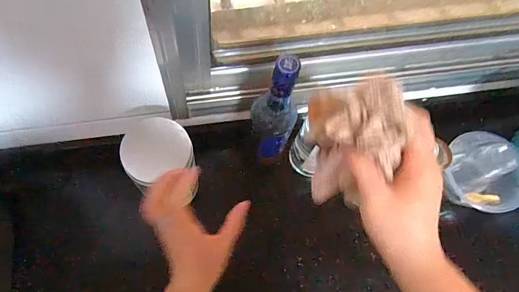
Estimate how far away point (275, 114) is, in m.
0.439
